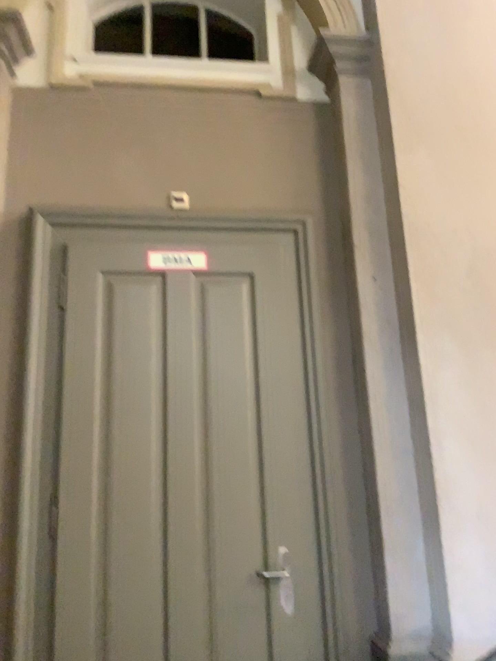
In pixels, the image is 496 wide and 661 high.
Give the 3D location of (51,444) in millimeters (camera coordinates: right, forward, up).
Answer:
(-855, 2402, -501)

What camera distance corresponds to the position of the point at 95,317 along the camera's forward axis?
2.55 m

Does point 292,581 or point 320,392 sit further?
point 320,392

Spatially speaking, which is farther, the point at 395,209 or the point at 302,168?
the point at 302,168

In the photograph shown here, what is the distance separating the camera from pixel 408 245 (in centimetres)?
261

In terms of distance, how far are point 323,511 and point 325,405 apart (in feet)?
1.57

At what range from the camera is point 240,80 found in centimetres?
309

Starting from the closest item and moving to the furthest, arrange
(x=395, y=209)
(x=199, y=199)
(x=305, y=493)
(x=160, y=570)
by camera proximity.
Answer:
(x=160, y=570)
(x=305, y=493)
(x=395, y=209)
(x=199, y=199)

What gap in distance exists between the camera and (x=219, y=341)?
2617mm

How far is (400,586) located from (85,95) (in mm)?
2879

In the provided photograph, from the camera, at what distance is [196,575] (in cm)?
234

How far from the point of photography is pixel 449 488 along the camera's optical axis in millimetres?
2344

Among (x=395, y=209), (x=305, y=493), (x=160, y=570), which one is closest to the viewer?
(x=160, y=570)

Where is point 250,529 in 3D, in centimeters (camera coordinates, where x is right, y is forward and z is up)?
(1, 242, -88)

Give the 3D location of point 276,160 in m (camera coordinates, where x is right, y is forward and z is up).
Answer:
(0.15, 3.03, 0.92)

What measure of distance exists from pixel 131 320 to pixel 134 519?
0.88 metres

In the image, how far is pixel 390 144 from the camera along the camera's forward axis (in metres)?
2.78

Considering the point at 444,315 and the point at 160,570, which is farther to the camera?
the point at 444,315

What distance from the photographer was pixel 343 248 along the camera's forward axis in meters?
2.85

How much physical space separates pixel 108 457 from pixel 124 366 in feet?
1.33

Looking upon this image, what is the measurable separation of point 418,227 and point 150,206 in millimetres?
1332

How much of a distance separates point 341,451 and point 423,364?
1.89 ft

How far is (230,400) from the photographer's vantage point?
2.55 metres
